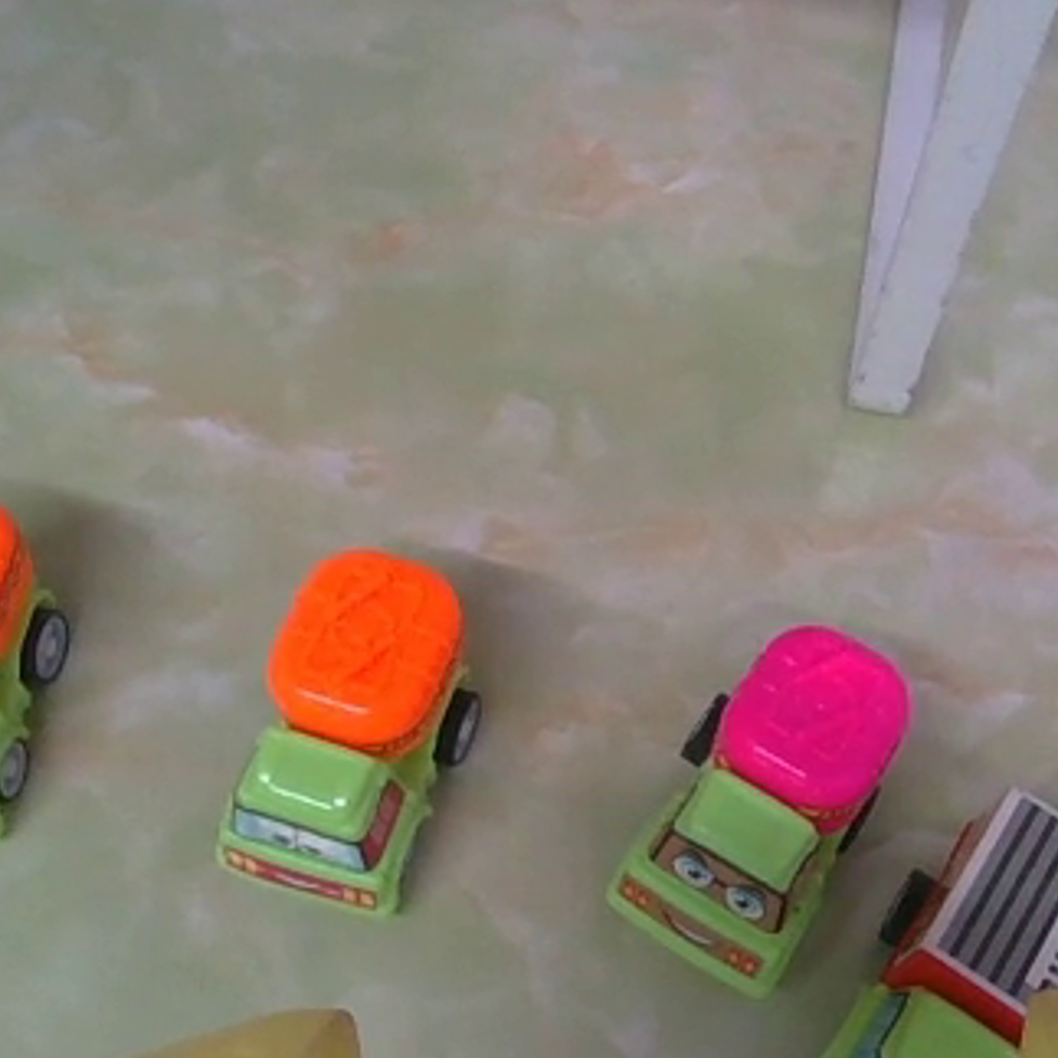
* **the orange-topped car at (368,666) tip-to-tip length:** 5.3 cm
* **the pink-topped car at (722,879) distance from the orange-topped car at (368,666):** 6.1 cm
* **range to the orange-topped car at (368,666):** 18.8 cm
